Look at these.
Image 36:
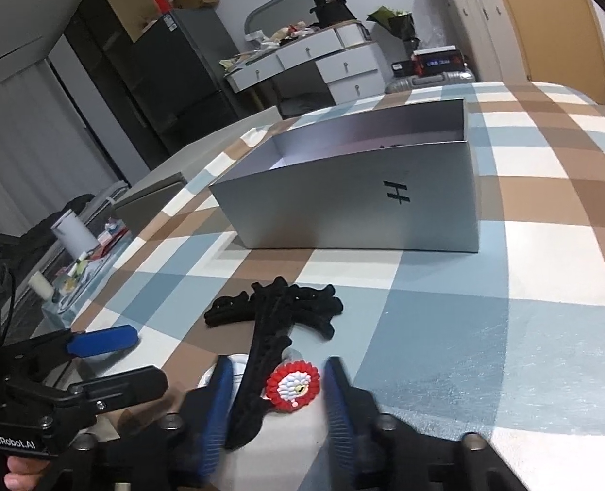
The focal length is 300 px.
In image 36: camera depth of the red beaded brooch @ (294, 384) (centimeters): 11.0
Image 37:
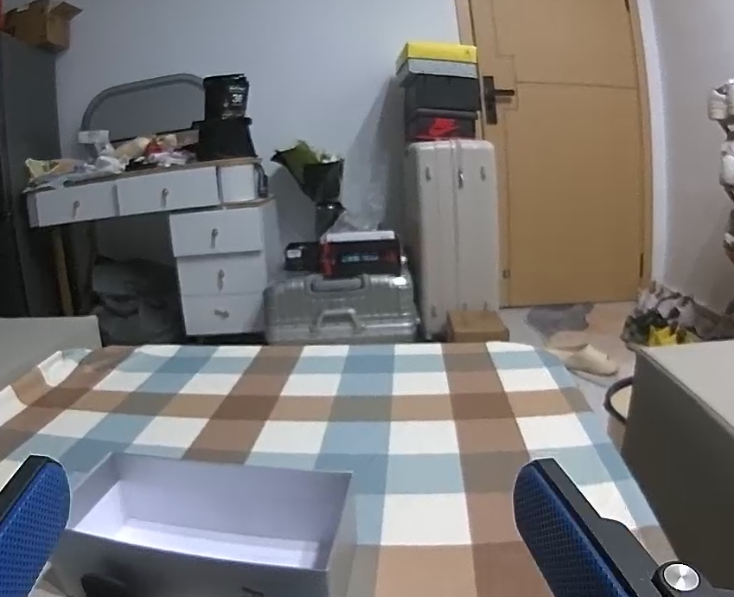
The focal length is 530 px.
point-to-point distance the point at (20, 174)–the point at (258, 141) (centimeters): 102.2
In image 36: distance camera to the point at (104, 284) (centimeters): 35.6
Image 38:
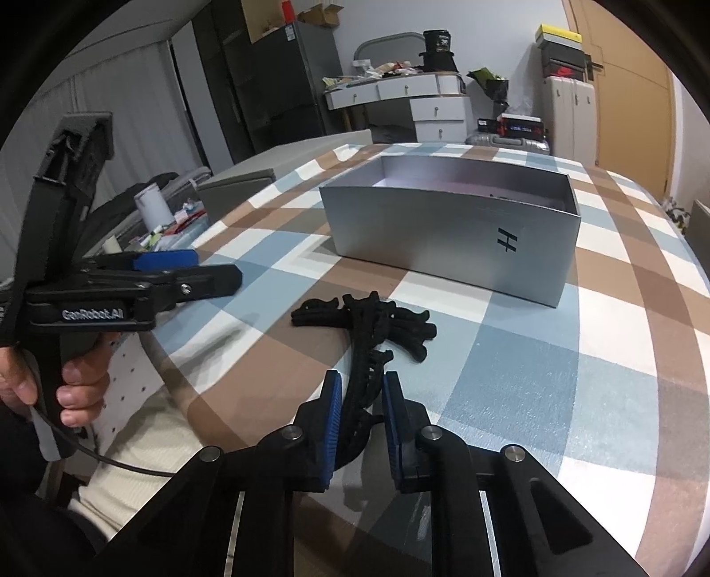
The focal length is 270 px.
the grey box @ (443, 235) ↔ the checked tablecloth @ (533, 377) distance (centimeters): 9.9
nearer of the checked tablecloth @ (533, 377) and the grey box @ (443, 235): checked tablecloth
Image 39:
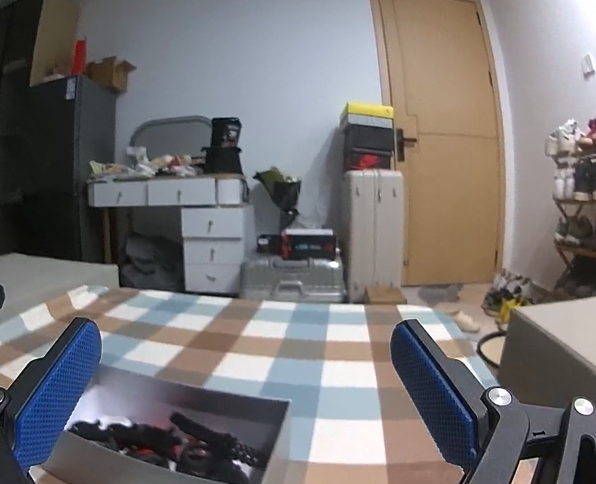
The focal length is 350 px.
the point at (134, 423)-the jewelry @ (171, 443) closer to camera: jewelry @ (171, 443)
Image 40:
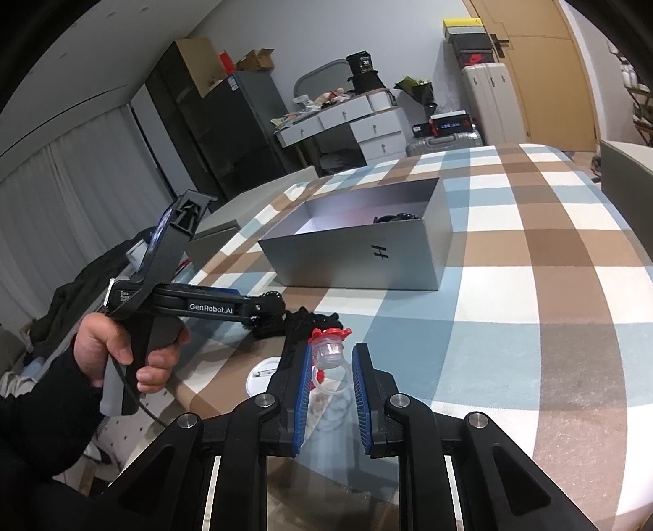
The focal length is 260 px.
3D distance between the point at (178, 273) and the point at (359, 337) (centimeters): 101.1
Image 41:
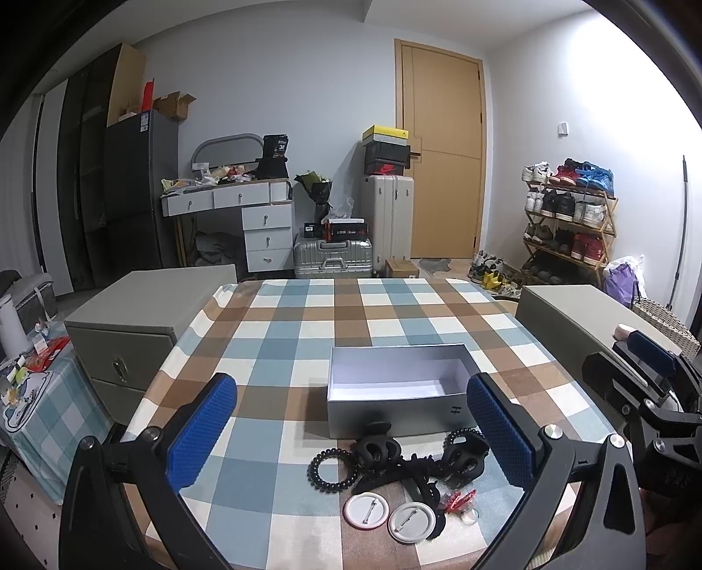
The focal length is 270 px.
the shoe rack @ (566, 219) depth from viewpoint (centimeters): 112.4
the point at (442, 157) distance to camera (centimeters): 205.6
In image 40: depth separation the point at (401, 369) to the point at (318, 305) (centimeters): 9.4
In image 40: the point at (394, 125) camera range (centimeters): 151.5
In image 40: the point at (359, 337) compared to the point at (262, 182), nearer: point at (359, 337)
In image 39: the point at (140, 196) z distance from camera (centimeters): 174.6
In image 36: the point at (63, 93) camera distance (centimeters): 216.4
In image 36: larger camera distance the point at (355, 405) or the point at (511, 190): point at (511, 190)
